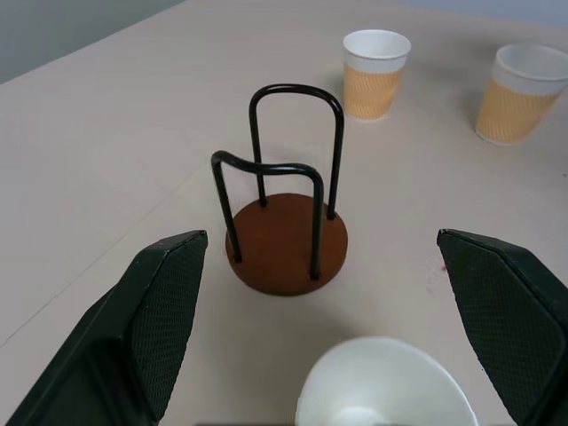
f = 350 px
Depth estimate for the spot at pixel (531, 129), please. Measure in centimetres. -> 37.1 cm
Which is the more faraway one, the spot at pixel (30, 311) or the spot at pixel (175, 362)? -> The spot at pixel (30, 311)
depth from camera for the spot at pixel (386, 59)
Measure in centimetres. -> 36.5 cm
Which has more distance from the camera: the spot at pixel (124, 318) or the spot at pixel (191, 208)? -> The spot at pixel (191, 208)
how far away is the spot at pixel (147, 388) from the camera in this shot
Measure in centimetres. -> 6.4 cm
How far off is the spot at pixel (124, 318) from the spot at pixel (175, 362) (centimetres)? -> 2.2 cm
Find the distance between the spot at pixel (531, 129) and the spot at pixel (30, 311). Measure in centimetres. -> 51.0 cm
